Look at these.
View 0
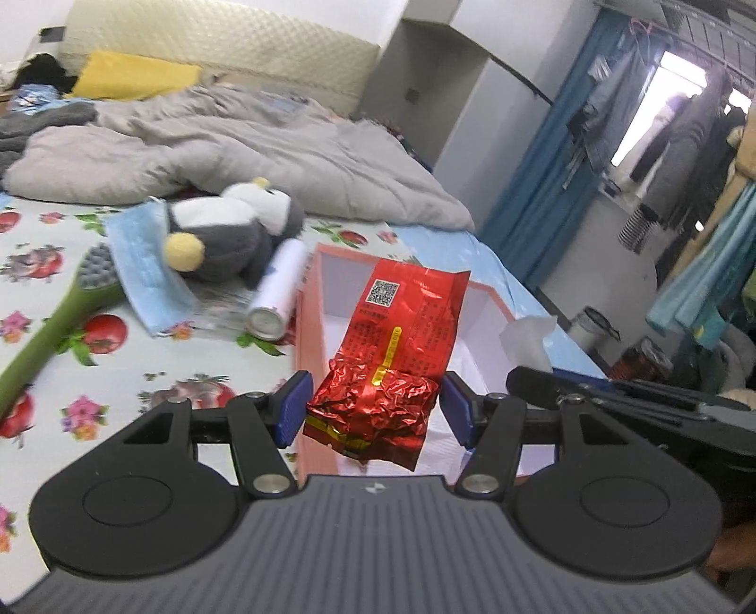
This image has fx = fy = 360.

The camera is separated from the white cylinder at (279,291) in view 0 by 0.469 m.
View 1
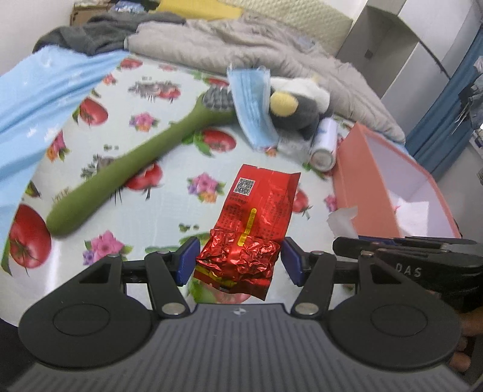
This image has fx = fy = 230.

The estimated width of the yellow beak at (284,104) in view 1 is 0.058 m.
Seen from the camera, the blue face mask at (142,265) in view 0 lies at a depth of 0.401 m.
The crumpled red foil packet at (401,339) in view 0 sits 0.154 m from the camera.
